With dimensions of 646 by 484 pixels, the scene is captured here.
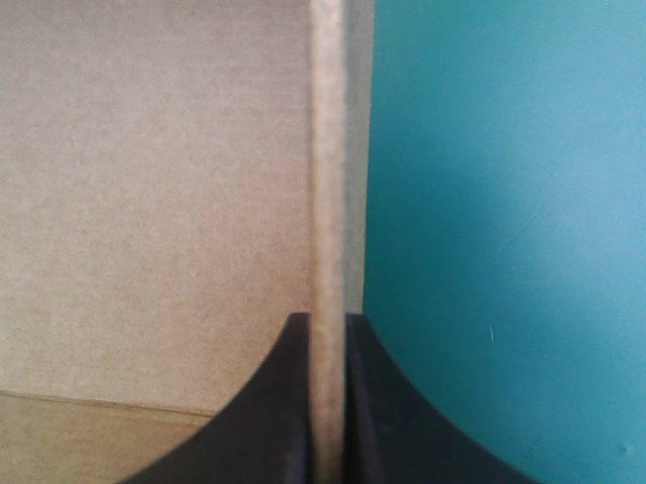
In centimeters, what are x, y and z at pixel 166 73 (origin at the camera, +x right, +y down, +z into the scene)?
(-5.7, -5.4, 18.5)

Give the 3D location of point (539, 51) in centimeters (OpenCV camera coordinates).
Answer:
(12.4, -9.5, 28.7)

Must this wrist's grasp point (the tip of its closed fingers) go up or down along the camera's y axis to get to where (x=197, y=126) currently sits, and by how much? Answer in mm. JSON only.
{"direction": "up", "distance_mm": 66}

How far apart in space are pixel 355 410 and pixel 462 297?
8.40 inches

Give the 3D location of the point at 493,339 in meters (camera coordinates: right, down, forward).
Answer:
(0.092, 0.065, 0.270)

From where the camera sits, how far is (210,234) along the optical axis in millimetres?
189

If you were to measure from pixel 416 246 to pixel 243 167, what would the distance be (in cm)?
14.6

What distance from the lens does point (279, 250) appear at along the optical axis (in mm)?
183

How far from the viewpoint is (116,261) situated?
200 millimetres

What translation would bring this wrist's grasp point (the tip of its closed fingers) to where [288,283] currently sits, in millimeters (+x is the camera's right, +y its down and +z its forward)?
(-14, -8, 61)

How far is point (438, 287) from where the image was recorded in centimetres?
28.7

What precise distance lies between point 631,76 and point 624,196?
6.5 centimetres

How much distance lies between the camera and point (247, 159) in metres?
0.18

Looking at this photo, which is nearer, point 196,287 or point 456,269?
point 196,287

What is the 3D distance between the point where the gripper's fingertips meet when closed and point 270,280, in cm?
6.7

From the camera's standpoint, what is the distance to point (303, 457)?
0.219 ft

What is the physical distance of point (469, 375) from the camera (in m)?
0.27

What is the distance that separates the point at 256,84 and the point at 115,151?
63 millimetres

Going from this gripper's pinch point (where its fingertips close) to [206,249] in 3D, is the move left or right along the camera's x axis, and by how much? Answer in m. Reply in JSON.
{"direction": "left", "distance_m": 0.045}

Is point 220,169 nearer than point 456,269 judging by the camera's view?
Yes

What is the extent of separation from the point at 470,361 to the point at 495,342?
17 mm

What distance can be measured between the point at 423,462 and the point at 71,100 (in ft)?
0.62

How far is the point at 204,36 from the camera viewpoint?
180 millimetres

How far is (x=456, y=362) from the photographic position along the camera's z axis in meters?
0.28
